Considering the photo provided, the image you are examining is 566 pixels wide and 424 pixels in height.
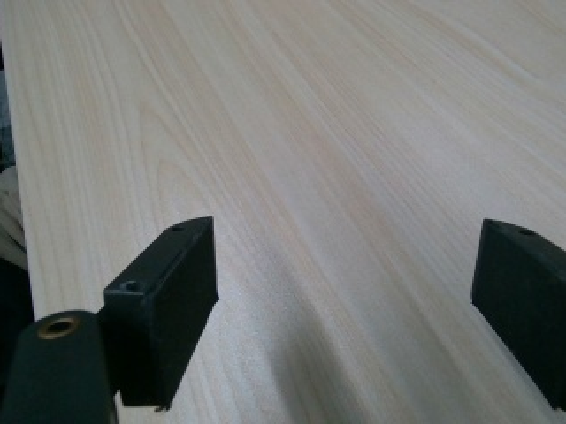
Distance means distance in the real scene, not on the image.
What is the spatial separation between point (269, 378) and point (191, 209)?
0.07 metres

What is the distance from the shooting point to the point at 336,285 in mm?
133

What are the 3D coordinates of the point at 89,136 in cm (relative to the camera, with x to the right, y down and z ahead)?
(-9.6, -3.7, 19.6)

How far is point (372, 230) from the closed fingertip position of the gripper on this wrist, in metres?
0.03

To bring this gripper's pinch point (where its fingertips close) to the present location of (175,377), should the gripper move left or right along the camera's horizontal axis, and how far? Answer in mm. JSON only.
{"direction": "left", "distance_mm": 36}

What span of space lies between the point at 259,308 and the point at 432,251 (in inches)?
2.51

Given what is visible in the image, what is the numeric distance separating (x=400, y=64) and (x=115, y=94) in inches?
5.82

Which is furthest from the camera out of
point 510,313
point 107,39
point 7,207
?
point 7,207

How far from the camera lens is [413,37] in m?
0.19

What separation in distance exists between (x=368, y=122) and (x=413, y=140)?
21 mm

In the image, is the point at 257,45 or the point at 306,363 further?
the point at 257,45

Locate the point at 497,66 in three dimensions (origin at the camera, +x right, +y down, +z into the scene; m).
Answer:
(0.097, -0.066, 0.166)

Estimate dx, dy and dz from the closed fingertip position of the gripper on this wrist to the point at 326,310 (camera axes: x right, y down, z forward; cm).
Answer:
(-0.1, 2.7, 1.8)

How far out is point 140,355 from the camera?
0.221ft

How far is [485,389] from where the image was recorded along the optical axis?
10.7cm

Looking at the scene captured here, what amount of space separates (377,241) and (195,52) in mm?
151

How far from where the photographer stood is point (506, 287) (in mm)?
82

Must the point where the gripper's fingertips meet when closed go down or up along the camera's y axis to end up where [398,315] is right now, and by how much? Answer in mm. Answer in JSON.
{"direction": "down", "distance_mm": 27}

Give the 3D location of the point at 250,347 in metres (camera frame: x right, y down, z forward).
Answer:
(-0.011, 0.045, 0.129)

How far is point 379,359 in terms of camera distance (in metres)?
0.12

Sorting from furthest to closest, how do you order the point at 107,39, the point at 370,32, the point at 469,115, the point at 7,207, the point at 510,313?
the point at 7,207
the point at 107,39
the point at 370,32
the point at 469,115
the point at 510,313

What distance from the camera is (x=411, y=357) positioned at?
0.381ft

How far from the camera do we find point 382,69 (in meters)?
0.18

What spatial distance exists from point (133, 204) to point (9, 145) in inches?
56.72

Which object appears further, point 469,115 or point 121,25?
point 121,25

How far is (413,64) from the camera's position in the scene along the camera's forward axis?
0.583ft

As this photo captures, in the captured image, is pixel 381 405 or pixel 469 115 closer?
pixel 381 405
